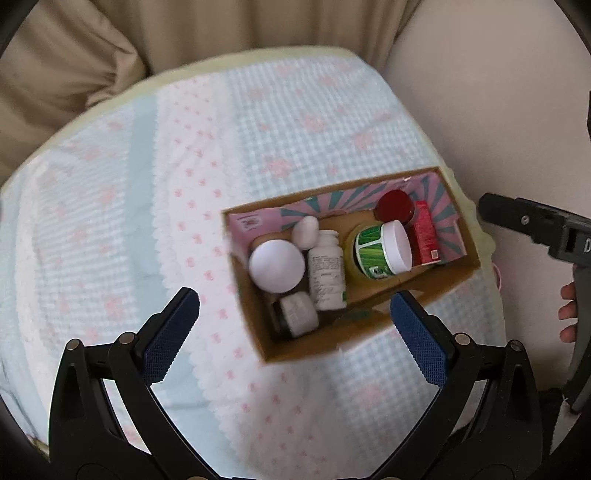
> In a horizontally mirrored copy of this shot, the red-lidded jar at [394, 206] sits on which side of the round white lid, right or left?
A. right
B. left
B
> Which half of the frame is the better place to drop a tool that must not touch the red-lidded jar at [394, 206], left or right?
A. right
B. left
B
